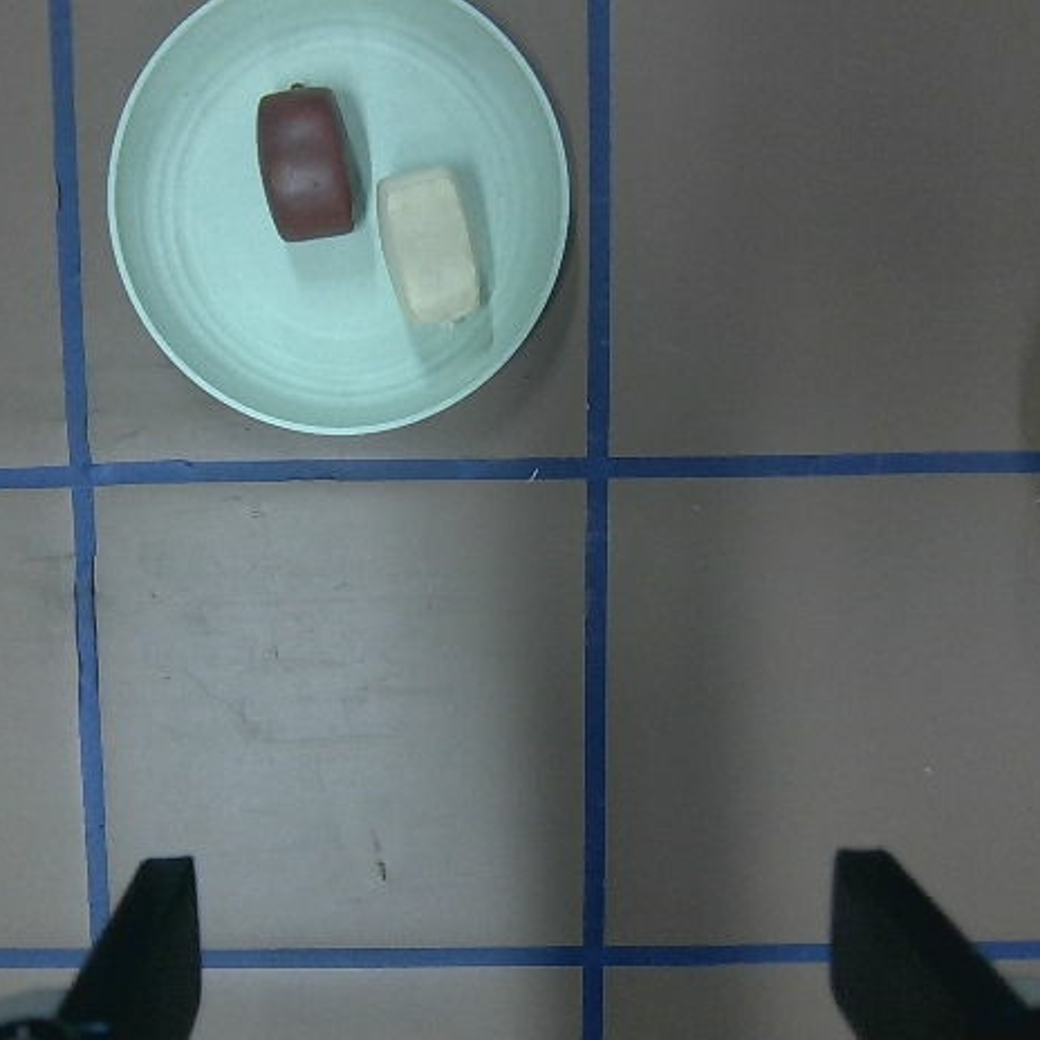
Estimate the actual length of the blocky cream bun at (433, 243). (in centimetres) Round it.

Roughly 6 centimetres.

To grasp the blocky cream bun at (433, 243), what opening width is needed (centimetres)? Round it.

4 centimetres wide.

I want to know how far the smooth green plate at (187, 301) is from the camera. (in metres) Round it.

Roughly 0.47 metres.

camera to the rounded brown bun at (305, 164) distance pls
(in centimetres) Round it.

Depth: 43 centimetres.

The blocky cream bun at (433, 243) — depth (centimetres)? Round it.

43 centimetres or so.

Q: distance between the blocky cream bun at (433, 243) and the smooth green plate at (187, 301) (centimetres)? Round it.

Around 12 centimetres.

